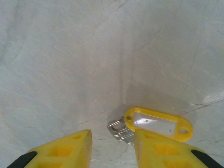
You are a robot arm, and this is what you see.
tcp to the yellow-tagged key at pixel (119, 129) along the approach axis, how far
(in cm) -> Approx. 2.3 cm
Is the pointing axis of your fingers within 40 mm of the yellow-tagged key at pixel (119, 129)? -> Yes
